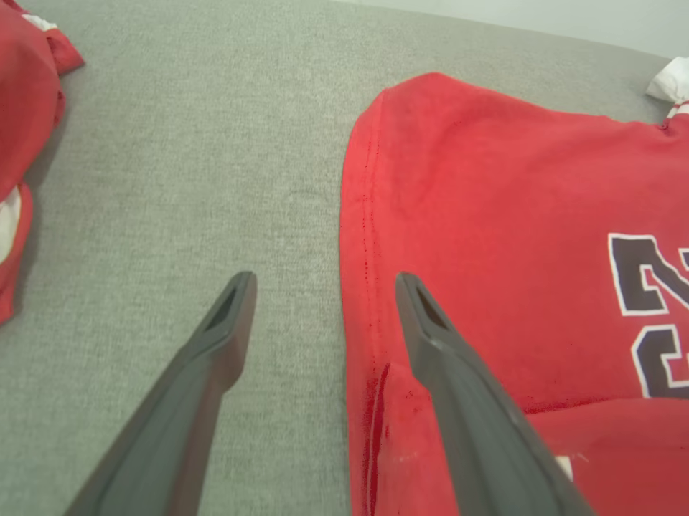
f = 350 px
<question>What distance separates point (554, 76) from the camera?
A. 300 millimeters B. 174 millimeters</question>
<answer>A</answer>
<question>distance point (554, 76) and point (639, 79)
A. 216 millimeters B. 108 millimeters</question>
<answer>B</answer>
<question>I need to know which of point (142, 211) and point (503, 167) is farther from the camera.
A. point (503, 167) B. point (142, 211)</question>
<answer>A</answer>
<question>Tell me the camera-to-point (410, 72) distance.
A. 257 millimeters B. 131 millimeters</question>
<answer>A</answer>
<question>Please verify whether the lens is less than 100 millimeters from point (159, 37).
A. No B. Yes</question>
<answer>A</answer>
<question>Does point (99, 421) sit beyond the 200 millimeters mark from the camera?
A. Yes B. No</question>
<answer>B</answer>
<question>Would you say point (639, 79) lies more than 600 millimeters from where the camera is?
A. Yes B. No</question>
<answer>B</answer>
